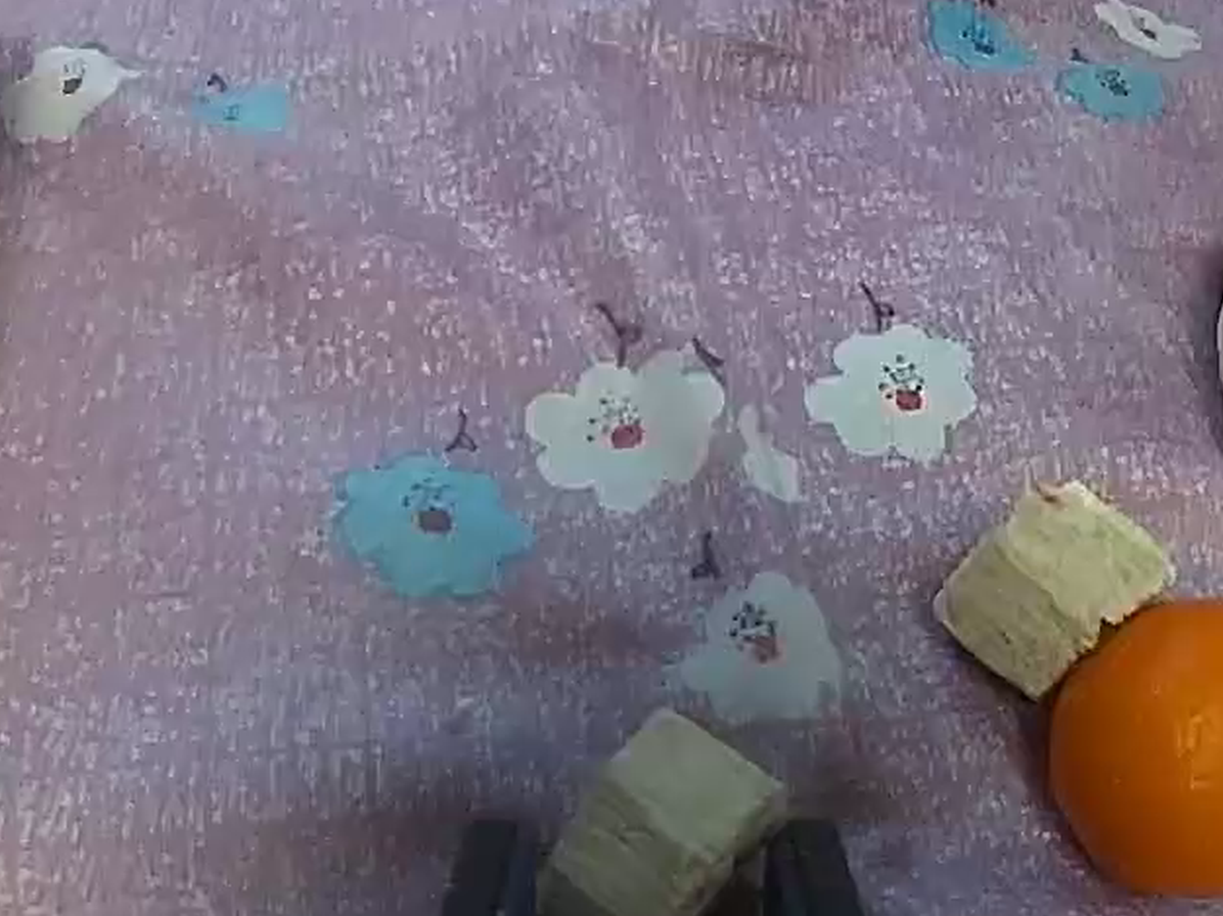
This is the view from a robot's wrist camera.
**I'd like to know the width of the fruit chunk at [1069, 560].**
24 mm.

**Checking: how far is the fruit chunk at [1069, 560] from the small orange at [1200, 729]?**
25 mm.

